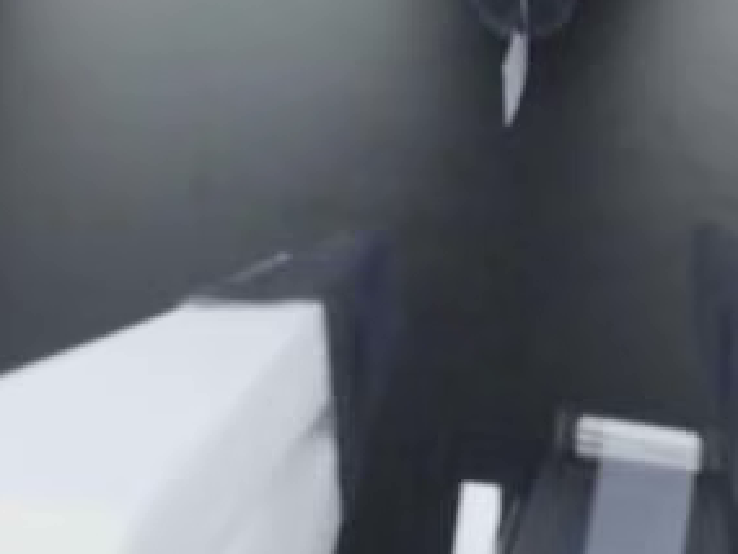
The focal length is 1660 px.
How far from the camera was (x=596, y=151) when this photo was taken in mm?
488

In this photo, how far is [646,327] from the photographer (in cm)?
44.0

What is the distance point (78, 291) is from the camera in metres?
0.444

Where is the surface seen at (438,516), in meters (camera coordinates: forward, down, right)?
(0.398, 0.057, 0.017)

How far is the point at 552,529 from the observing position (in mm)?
327

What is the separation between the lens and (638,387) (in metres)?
0.426

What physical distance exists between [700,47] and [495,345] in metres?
0.147

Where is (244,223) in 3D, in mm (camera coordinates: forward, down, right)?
(463, -15, -34)

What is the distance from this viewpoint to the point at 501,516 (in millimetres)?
398

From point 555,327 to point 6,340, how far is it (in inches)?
5.52

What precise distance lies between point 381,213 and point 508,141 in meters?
0.049

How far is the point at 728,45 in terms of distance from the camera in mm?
525

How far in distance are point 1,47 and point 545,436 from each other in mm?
213

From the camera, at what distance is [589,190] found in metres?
0.475

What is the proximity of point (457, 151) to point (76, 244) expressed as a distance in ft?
0.365

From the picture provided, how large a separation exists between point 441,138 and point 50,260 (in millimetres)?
117

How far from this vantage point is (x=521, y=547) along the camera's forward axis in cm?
32.8

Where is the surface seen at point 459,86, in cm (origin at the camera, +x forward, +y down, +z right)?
(50.6, -5.8, 2.8)
